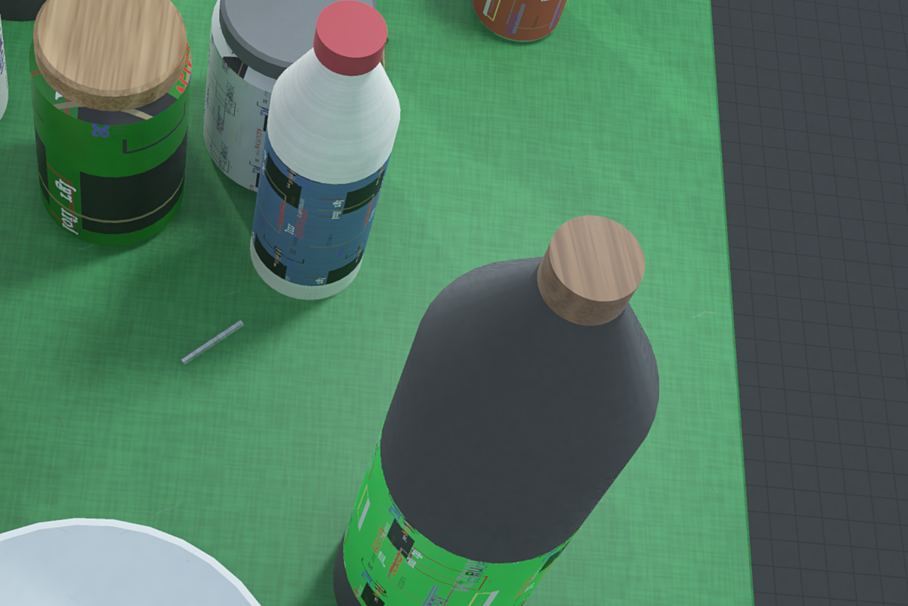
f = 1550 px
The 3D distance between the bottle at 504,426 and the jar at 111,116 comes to 11.0 inches.
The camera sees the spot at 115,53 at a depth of 27.0 inches.
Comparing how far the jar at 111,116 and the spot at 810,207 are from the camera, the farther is the spot at 810,207.
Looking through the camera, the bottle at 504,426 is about 19.9 inches away.
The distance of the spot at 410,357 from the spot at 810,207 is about 62.3 inches.
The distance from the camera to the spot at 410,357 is 21.2 inches.
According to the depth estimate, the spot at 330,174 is 27.4 inches from the camera.
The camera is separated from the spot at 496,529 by 21.8 inches.
